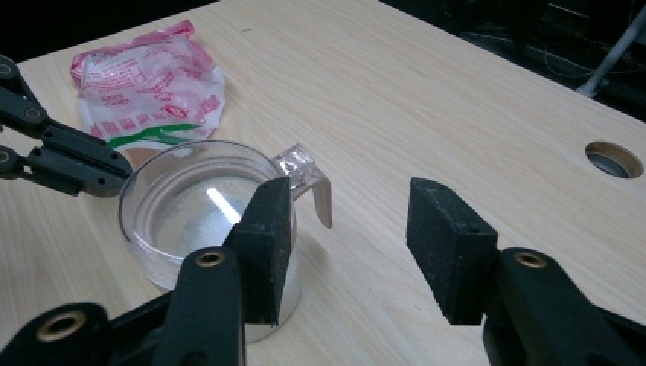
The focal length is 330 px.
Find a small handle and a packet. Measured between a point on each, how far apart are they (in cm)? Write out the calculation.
Small handle: at (308, 173), depth: about 17.7 cm
Packet: at (148, 84), depth: about 33.4 cm
Gap across the image: about 19.3 cm
Depth gap = 33.4 - 17.7 = 15.7 cm
Distance = sqrt(gap across the image^2 + depth gap^2) = sqrt(19.3^2 + 15.7^2) = 24.9 cm
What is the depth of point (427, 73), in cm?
40.7
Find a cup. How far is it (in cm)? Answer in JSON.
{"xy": [189, 206], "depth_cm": 17.9}
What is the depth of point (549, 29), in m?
1.739
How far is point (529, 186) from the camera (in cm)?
29.9
